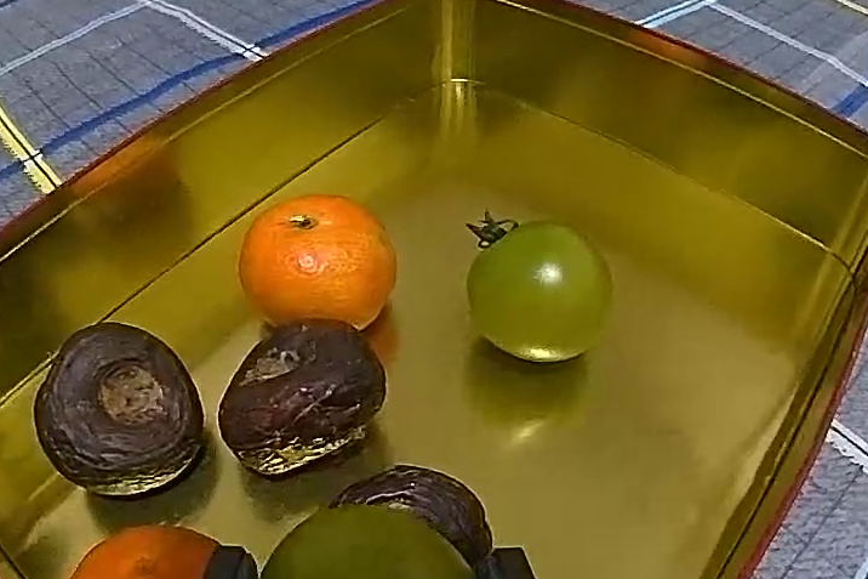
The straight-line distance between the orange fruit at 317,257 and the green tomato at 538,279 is 5 cm.
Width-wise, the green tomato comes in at 4 cm.
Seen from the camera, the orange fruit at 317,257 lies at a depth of 18 cm.
